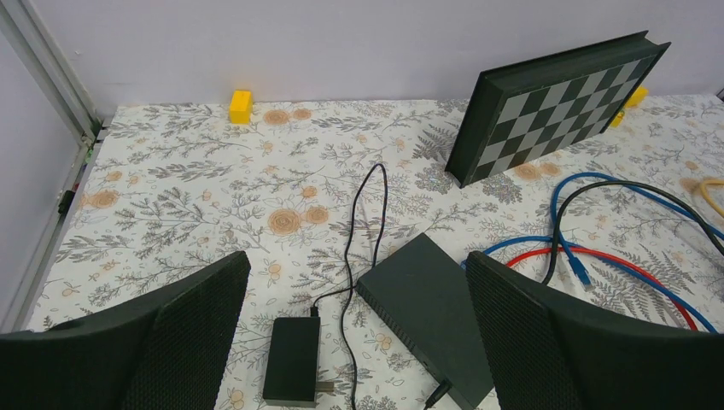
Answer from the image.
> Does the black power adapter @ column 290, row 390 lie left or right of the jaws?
left
